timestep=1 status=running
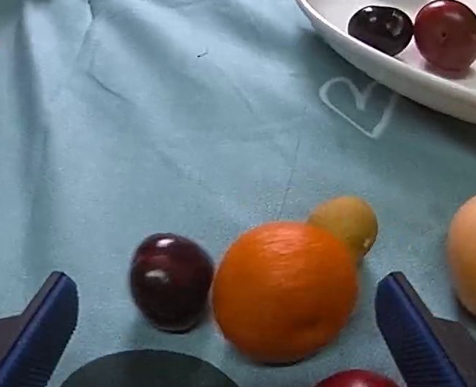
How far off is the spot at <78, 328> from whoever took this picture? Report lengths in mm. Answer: 147
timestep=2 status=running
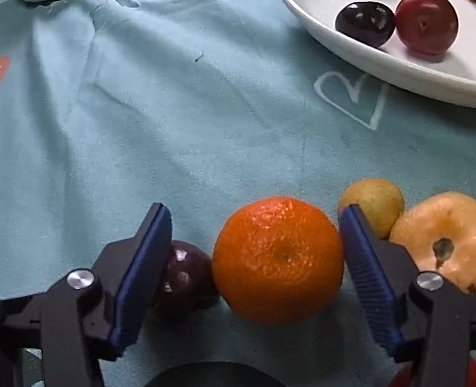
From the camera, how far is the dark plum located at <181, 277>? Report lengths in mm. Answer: 117
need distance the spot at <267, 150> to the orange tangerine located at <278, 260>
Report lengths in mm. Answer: 77
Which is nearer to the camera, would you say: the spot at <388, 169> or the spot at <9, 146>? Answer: spot at <388, 169>
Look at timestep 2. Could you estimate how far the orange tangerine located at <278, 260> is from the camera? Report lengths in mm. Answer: 106
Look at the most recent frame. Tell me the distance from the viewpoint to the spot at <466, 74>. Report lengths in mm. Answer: 176
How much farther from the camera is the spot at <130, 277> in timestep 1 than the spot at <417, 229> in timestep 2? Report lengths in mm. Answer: 26
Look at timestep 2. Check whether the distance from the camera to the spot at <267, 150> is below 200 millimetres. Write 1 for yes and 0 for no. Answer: 1
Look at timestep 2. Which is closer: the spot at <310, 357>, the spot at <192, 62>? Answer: spot at <310, 357>
